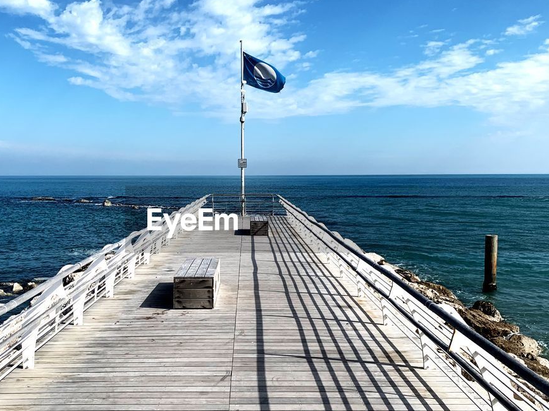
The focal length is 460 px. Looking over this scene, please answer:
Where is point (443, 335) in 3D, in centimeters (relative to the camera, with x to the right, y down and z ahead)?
(207, 161, 576)

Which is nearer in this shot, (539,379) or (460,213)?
(539,379)

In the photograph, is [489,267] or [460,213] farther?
[460,213]

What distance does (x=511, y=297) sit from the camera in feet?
64.0

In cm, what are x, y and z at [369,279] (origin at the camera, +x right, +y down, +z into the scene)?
(144, 115, 710)

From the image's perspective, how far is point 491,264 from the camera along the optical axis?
20578 mm

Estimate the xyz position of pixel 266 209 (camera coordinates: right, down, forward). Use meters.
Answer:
(-0.78, 0.46, 41.69)

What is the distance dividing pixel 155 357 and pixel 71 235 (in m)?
34.0

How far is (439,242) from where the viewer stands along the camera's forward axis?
34265 mm

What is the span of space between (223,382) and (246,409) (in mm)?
653

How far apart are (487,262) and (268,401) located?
61.1ft

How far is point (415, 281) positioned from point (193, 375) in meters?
14.5

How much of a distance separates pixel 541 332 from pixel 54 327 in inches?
574

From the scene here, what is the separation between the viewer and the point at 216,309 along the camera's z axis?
795 centimetres

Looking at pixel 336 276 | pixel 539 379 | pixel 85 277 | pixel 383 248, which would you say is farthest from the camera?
pixel 383 248

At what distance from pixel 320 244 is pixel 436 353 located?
8247mm

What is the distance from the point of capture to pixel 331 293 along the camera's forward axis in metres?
9.02

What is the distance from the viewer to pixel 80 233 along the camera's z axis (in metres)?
37.1

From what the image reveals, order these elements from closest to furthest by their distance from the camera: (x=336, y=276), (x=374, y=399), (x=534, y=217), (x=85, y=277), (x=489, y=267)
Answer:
(x=374, y=399), (x=85, y=277), (x=336, y=276), (x=489, y=267), (x=534, y=217)

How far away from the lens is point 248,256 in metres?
13.2

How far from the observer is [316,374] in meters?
5.29

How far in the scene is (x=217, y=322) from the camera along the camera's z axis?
23.7 feet

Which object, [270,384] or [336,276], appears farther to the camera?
[336,276]
